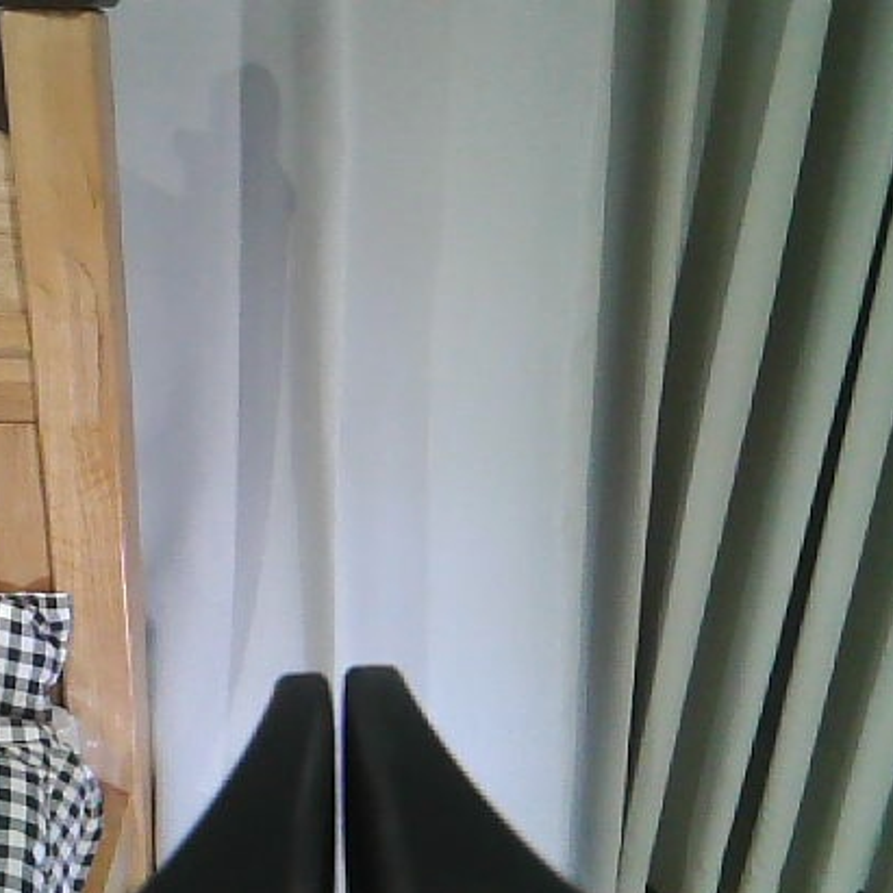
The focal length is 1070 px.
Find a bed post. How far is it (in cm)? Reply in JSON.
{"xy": [55, 48], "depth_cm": 71.8}
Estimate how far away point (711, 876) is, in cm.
124.0
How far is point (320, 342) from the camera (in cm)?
86.4
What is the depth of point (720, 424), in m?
1.026
